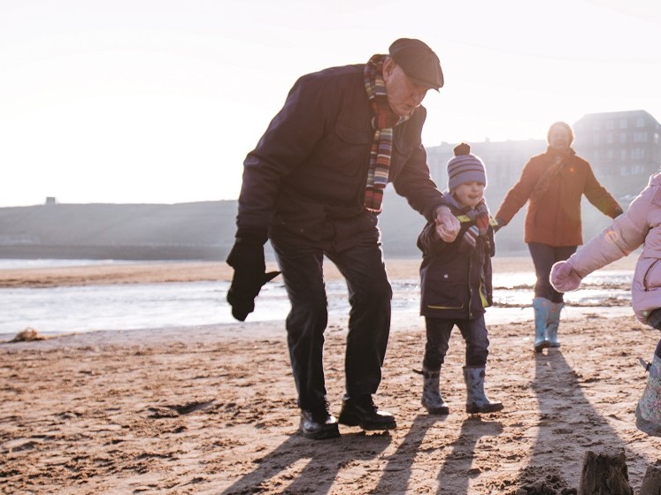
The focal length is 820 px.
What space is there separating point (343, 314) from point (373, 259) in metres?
7.36

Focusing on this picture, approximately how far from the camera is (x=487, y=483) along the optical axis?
10.2ft

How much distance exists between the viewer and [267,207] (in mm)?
3608

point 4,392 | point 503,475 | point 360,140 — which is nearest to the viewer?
point 503,475

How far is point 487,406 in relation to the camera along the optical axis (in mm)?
4437

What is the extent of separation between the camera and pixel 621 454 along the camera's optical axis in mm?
2386

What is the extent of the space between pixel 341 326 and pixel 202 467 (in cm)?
589

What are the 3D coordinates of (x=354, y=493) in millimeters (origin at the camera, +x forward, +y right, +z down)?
(3060, 89, 918)

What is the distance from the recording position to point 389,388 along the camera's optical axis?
209 inches

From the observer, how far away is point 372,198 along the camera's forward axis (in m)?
3.85

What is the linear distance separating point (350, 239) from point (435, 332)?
0.93 m

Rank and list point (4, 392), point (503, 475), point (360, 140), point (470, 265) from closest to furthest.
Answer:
point (503, 475)
point (360, 140)
point (470, 265)
point (4, 392)

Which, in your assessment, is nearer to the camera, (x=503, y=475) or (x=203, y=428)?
(x=503, y=475)

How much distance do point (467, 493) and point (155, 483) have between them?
128 centimetres

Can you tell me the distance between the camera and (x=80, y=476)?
3567 mm

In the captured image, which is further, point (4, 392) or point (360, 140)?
point (4, 392)

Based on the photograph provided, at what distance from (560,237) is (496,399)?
7.29ft

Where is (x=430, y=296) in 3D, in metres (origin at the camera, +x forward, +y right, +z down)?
(4.53, 0.55, 0.27)

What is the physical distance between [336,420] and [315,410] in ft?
0.51

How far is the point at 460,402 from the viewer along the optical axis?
480 cm

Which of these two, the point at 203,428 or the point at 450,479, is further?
the point at 203,428

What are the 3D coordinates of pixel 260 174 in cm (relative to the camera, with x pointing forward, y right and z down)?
(363, -31, -32)

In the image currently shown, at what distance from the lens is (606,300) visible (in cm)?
1251
